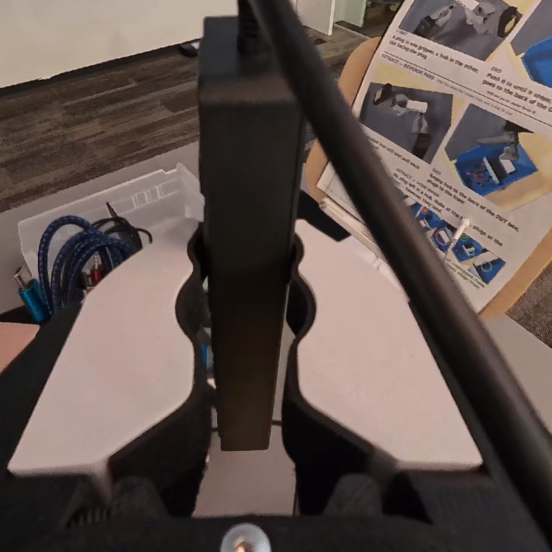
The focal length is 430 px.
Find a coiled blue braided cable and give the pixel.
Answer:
[70, 253]

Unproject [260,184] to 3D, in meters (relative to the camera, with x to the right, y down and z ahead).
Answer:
(-0.004, -0.020, 0.090)

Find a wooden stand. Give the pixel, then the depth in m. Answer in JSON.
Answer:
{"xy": [538, 257], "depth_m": 0.459}

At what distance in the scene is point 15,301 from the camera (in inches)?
26.13

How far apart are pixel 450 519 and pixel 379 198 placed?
0.142 ft

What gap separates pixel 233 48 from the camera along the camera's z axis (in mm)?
84

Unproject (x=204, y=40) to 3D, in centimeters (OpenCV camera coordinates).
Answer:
(-1.5, -4.9, 8.6)

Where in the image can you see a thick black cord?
(379, 180)

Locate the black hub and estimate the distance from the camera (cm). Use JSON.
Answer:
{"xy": [250, 236], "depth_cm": 10.1}

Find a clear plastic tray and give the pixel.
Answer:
(149, 197)

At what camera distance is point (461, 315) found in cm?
5.3

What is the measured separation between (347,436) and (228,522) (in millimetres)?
23

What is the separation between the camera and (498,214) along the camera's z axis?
477 millimetres

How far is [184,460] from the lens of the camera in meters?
0.075

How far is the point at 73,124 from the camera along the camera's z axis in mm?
2330

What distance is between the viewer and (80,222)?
0.490m

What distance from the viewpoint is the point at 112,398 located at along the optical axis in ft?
0.240
